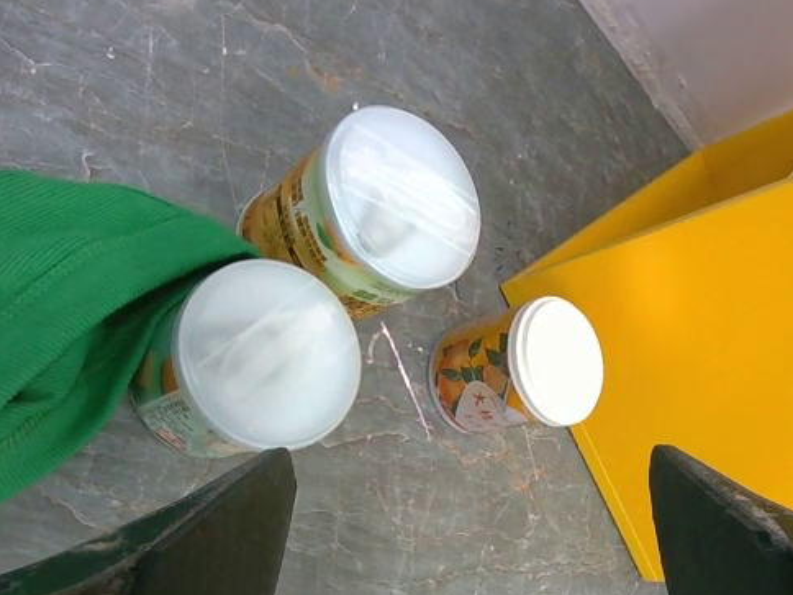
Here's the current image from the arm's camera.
Operator: A hand reaching in from which edge of the photo is more likely to knock the white lid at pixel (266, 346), right or left?
Robot: Left.
Operator: Which side edge of the image, right or left, would the white lid reach if pushed sideways along the longest route out?
Robot: Right.
